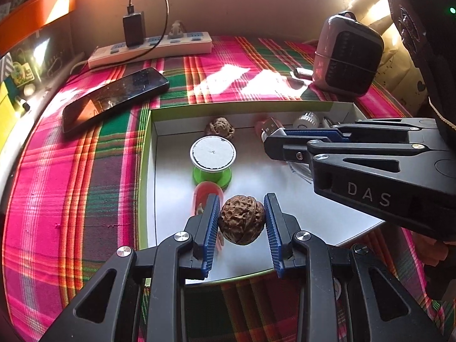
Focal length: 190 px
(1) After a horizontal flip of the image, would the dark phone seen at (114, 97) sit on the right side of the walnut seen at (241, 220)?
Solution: yes
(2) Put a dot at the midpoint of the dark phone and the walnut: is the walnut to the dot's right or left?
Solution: right
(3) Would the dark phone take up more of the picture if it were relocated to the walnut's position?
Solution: yes
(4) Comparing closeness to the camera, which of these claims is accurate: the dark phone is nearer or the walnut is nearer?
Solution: the walnut is nearer
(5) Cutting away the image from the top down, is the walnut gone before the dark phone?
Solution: no
